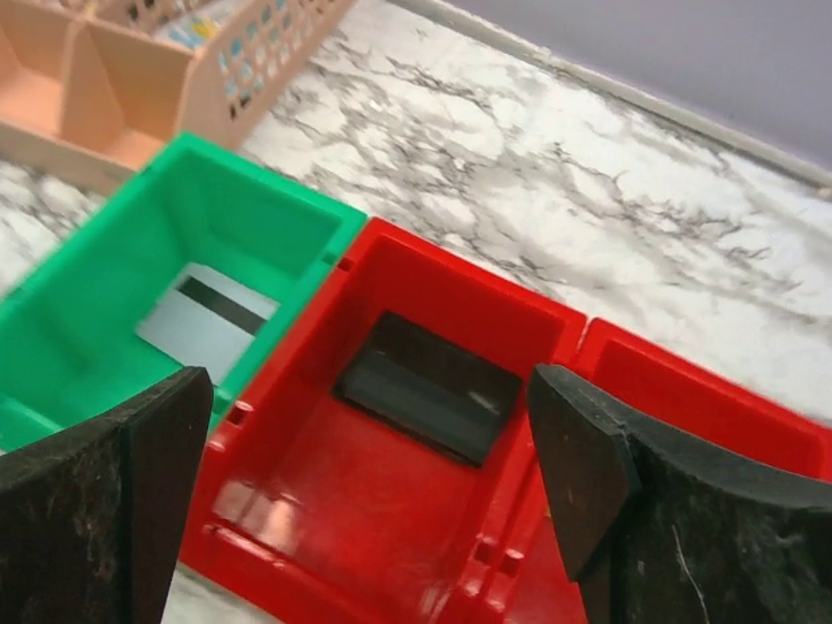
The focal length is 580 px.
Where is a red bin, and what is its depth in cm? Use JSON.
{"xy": [293, 496], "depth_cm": 29.8}
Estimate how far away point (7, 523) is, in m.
0.070
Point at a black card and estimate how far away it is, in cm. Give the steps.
Location: (428, 386)
Opposite edges: (405, 433), (452, 343)
Apparent size = sqrt((452 - 405)^2 + (433 - 343)^2) = 102 px
Physical size: about 5.9 cm
Depth = focal length * physical size / apparent size = 580 * 5.9 / 102 = 33.5 cm
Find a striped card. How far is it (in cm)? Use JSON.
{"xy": [206, 319], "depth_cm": 34.5}
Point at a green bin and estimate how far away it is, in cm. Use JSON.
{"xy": [65, 315], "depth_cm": 28.7}
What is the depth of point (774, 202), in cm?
44.0
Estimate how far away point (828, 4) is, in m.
0.392
